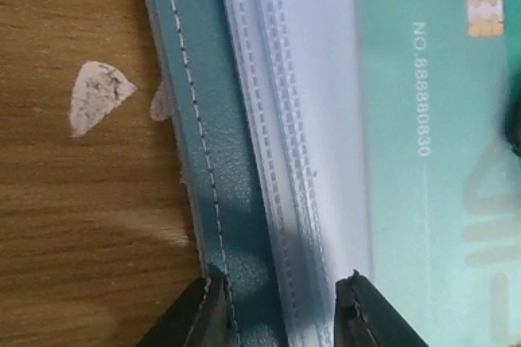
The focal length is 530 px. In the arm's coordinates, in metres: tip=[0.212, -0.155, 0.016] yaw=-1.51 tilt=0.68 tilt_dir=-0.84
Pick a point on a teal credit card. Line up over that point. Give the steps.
Teal credit card: at (483, 244)
Where the gripper would land: (267, 302)
Offset right in the picture ≈ 0.051 m
Offset up in the picture ≈ 0.005 m
Picture right, in the arm's axes = (cos(yaw), sin(yaw)) = (cos(-1.51), sin(-1.51)) = (0.061, -0.998)
Picture up, in the arm's axes = (-sin(yaw), cos(yaw)) = (0.998, 0.061)
Move = offset right × picture right + offset up × picture up = 0.051 × (0.061, -0.998) + 0.005 × (0.998, 0.061) = (0.008, -0.051) m
Goal = tip + move = (0.212, -0.155) + (0.008, -0.051) = (0.220, -0.206) m
Distance to move = √(0.008² + (-0.051)²) = 0.052 m
Lined up before moving (within 0.02 m)? 0.052 ≥ 0.02, so no
